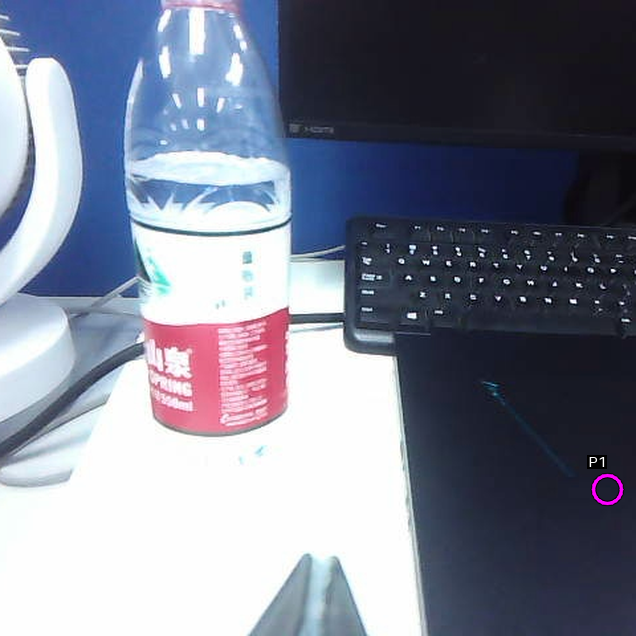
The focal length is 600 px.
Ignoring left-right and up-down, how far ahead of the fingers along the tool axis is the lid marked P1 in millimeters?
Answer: approximately 129 millimeters
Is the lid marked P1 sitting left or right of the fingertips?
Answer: right
